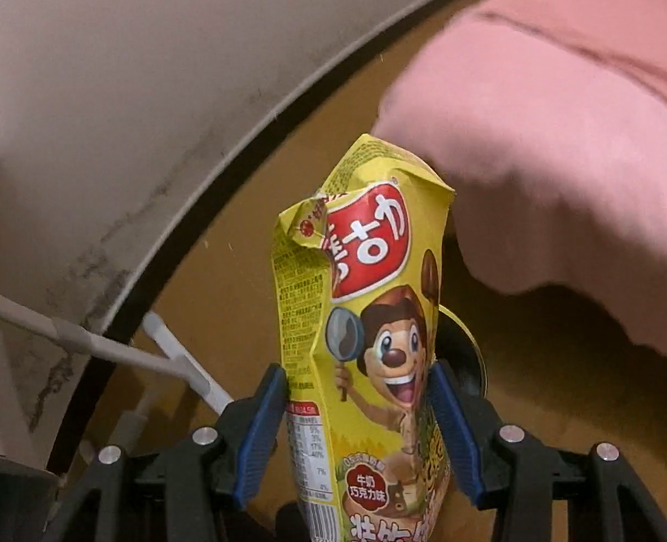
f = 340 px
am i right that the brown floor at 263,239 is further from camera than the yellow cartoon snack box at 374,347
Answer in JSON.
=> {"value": true}
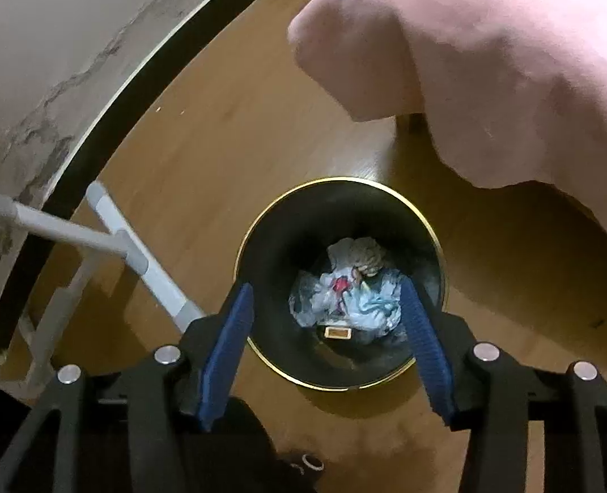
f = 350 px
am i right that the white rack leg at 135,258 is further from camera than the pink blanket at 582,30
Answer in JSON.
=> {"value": true}
